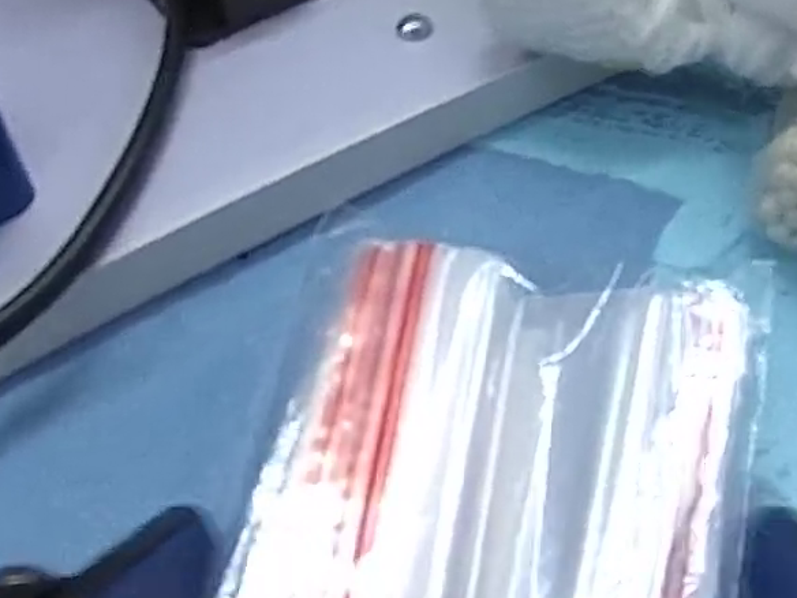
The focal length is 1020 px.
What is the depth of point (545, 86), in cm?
21.9
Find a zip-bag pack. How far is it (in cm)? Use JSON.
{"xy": [493, 533], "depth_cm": 14.0}
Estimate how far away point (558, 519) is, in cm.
14.1
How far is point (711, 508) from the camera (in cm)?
14.2
